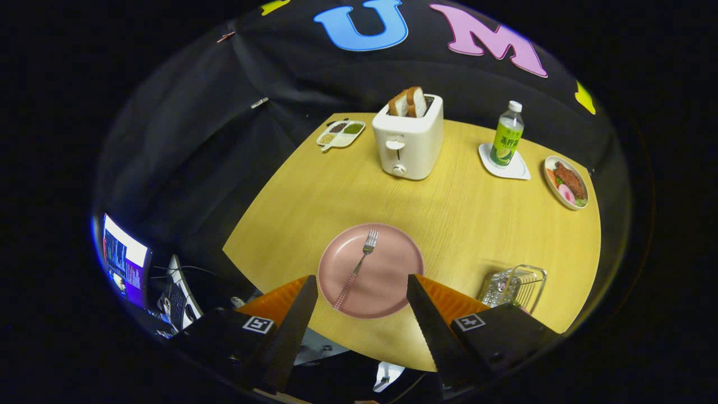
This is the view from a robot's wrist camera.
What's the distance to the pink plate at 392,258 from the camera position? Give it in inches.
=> 13.3 in
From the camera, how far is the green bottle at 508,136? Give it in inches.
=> 11.2 in
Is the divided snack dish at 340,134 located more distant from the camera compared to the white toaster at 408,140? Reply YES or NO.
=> YES
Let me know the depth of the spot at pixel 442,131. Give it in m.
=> 0.437 m
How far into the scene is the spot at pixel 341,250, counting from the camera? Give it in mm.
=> 368 mm
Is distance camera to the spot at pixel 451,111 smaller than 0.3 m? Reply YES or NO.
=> NO
